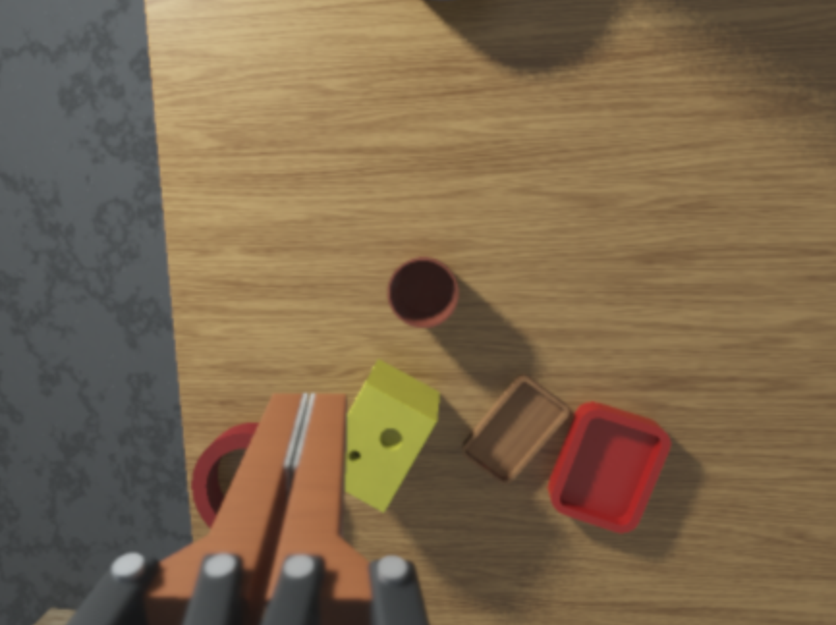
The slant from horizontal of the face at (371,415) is 0 deg.
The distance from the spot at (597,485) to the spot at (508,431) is 0.08 meters.
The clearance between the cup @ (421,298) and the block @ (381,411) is 0.04 meters.
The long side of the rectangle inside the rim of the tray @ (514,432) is 0.08 meters.
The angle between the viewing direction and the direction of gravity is 11 deg.
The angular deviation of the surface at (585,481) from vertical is 90 deg.
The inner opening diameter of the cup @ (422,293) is 0.05 meters.
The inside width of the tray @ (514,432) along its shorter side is 0.04 meters.
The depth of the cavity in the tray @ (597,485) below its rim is 0.01 meters.
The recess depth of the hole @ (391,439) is 0.01 meters.
